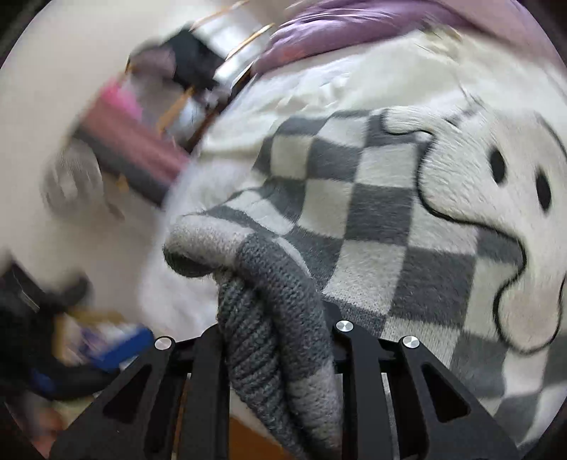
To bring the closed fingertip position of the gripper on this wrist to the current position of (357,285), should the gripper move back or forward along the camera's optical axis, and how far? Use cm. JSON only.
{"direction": "forward", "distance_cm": 5.2}

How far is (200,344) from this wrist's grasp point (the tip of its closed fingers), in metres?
0.066

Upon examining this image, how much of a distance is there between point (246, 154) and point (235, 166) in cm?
3.3

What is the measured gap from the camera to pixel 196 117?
1229 millimetres

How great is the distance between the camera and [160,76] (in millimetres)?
988

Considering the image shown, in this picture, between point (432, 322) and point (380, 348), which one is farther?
point (432, 322)

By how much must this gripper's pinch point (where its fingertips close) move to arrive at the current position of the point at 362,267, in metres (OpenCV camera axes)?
(0.072, -0.006, 0.056)

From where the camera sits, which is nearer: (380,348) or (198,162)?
(380,348)

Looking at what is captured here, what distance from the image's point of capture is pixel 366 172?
0.715 feet

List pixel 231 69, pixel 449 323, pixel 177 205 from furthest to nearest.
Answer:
1. pixel 231 69
2. pixel 177 205
3. pixel 449 323

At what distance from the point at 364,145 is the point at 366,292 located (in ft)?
0.551

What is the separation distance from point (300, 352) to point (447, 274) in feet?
0.481

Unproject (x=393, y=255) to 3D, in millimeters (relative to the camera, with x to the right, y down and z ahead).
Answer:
(96, 19, 170)

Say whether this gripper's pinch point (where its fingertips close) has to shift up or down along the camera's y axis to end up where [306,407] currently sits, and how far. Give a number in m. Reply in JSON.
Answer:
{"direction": "down", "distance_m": 0.024}

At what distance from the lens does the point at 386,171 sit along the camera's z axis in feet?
0.679

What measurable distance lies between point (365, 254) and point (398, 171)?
0.316 feet

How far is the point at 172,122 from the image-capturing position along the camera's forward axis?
1121 millimetres

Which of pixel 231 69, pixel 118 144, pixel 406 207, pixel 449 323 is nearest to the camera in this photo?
pixel 449 323

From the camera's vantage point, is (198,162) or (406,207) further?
(198,162)

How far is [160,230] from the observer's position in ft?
1.640

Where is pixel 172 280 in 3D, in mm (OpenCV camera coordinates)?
(-210, 92, 381)

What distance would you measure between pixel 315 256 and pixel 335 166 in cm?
10.7

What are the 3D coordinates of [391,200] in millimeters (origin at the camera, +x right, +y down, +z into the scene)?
(107, -31, 191)

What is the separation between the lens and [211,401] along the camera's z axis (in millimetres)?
47

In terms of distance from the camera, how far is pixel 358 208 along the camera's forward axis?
0.209 metres

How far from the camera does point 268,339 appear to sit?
0.235 feet

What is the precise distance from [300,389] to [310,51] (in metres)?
0.783
